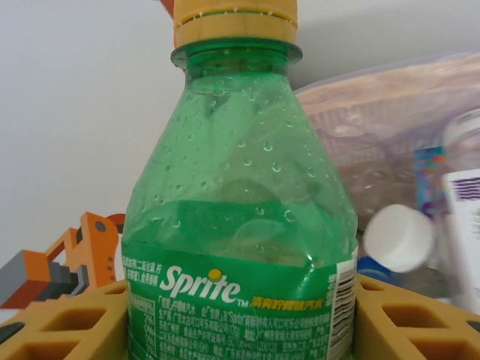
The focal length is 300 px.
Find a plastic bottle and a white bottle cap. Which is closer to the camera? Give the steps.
Plastic bottle: pixel (238, 243), depth ≈ 5.5 cm
White bottle cap: pixel (399, 236), depth ≈ 18.3 cm
Depths: 5.5 < 18.3
Closer to the camera: plastic bottle
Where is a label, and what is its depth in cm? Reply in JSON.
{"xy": [200, 307], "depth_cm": 5.3}
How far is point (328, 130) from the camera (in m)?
0.217
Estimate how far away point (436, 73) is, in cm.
17.7
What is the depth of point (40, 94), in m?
0.182
